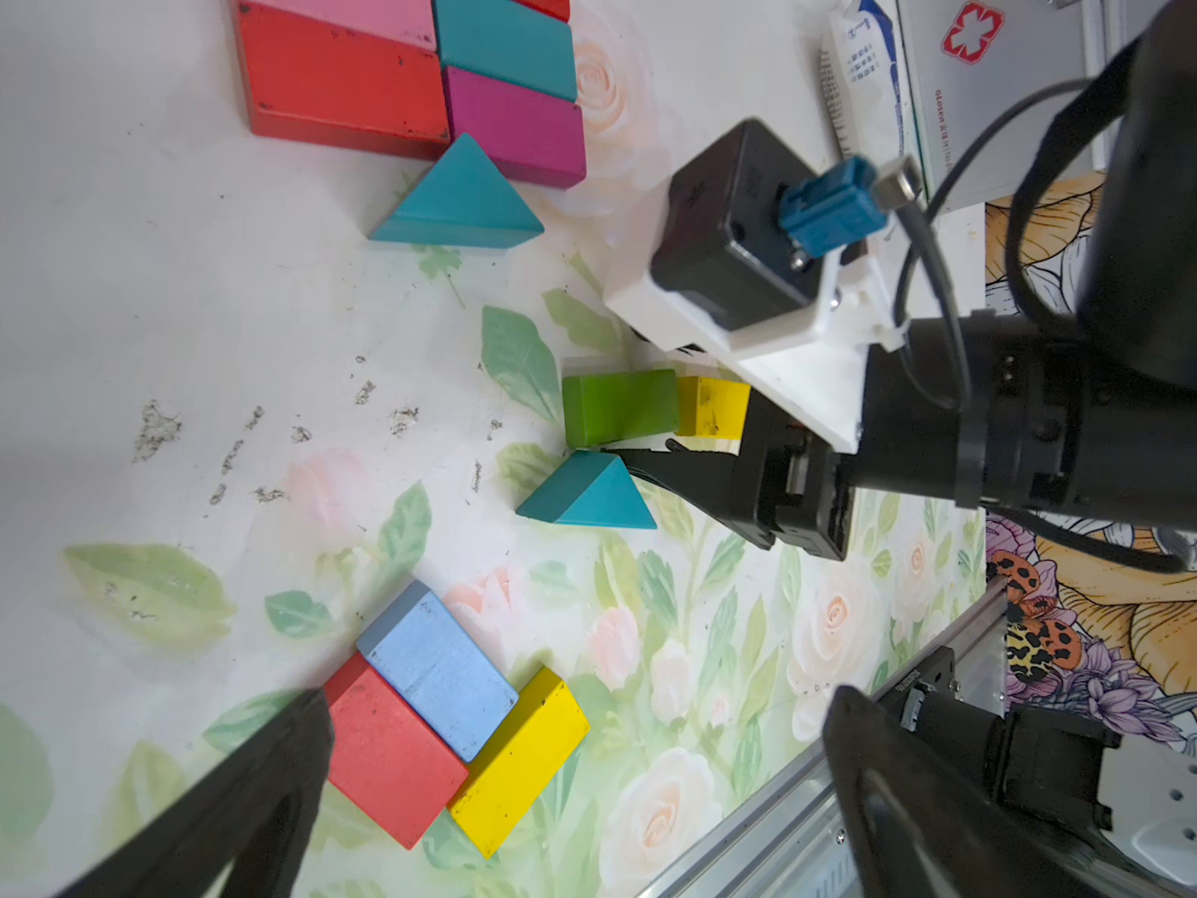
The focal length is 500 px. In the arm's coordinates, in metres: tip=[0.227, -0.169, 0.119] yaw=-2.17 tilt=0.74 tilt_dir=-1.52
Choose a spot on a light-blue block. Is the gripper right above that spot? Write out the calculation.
Light-blue block: pixel (417, 646)
Going straight down, the gripper lands at: (404, 567)
Offset right in the image ≈ 0.000 m
Offset up in the image ≈ -0.023 m
Image right, in the arm's axes = (cos(yaw), sin(yaw)) = (cos(-2.17), sin(-2.17)) = (-0.564, -0.826)
Image up, in the arm's axes = (-sin(yaw), cos(yaw)) = (0.826, -0.564)
Move = offset right × image right + offset up × image up = 0.000 × (-0.564, -0.826) + (-0.023) × (0.826, -0.564) = (-0.019, 0.013) m
New position = tip + move = (0.227, -0.169) + (-0.019, 0.013) = (0.208, -0.156) m
Length of the move = √((-0.019)² + 0.013²) = 0.023 m
Lined up (within 0.02 m)? 0.023 ≥ 0.02, so no
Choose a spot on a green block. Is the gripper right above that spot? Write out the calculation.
Green block: pixel (617, 406)
Going straight down, the gripper lands at: (404, 567)
Offset right in the image ≈ 0.094 m
Offset up in the image ≈ 0.056 m
Image right, in the arm's axes = (cos(yaw), sin(yaw)) = (cos(-2.17), sin(-2.17)) = (-0.564, -0.826)
Image up, in the arm's axes = (-sin(yaw), cos(yaw)) = (0.826, -0.564)
Move = offset right × image right + offset up × image up = 0.094 × (-0.564, -0.826) + 0.056 × (0.826, -0.564) = (-0.007, -0.109) m
New position = tip + move = (0.227, -0.169) + (-0.007, -0.109) = (0.220, -0.278) m
Length of the move = √((-0.007)² + (-0.109)²) = 0.109 m
Lined up (within 0.02 m)? 0.109 ≥ 0.02, so no
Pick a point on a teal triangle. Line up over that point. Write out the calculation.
Teal triangle: pixel (462, 207)
Going straight down, the gripper lands at: (404, 567)
Offset right in the image ≈ 0.015 m
Offset up in the image ≈ 0.118 m
Image right, in the arm's axes = (cos(yaw), sin(yaw)) = (cos(-2.17), sin(-2.17)) = (-0.564, -0.826)
Image up, in the arm's axes = (-sin(yaw), cos(yaw)) = (0.826, -0.564)
Move = offset right × image right + offset up × image up = 0.015 × (-0.564, -0.826) + 0.118 × (0.826, -0.564) = (0.089, -0.079) m
New position = tip + move = (0.227, -0.169) + (0.089, -0.079) = (0.316, -0.248) m
Length of the move = √(0.089² + (-0.079)²) = 0.119 m
Already lined up (within 0.02 m)? 0.119 ≥ 0.02, so no
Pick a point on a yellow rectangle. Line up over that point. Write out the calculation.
Yellow rectangle: pixel (542, 731)
Going straight down, the gripper lands at: (404, 567)
Offset right in the image ≈ 0.051 m
Offset up in the image ≈ -0.072 m
Image right, in the arm's axes = (cos(yaw), sin(yaw)) = (cos(-2.17), sin(-2.17)) = (-0.564, -0.826)
Image up, in the arm's axes = (-sin(yaw), cos(yaw)) = (0.826, -0.564)
Move = offset right × image right + offset up × image up = 0.051 × (-0.564, -0.826) + (-0.072) × (0.826, -0.564) = (-0.088, -0.002) m
New position = tip + move = (0.227, -0.169) + (-0.088, -0.002) = (0.139, -0.171) m
Length of the move = √((-0.088)² + (-0.002)²) = 0.088 m
Already lined up (within 0.02 m)? 0.088 ≥ 0.02, so no
